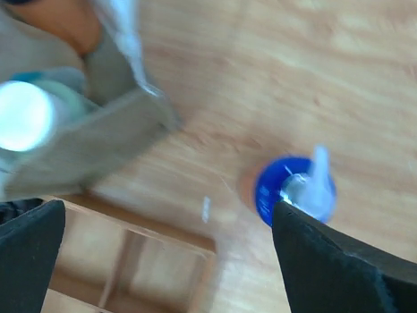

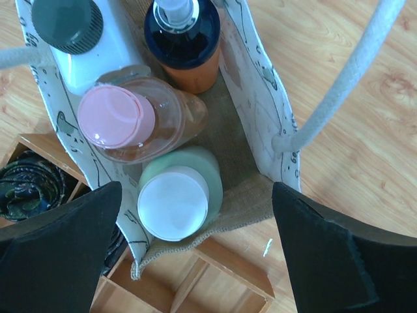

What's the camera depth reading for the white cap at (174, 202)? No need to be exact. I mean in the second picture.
About 17 cm from the camera.
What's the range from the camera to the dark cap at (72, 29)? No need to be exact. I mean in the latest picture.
14 cm from the camera.
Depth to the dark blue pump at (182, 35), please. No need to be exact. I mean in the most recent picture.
Roughly 16 cm.
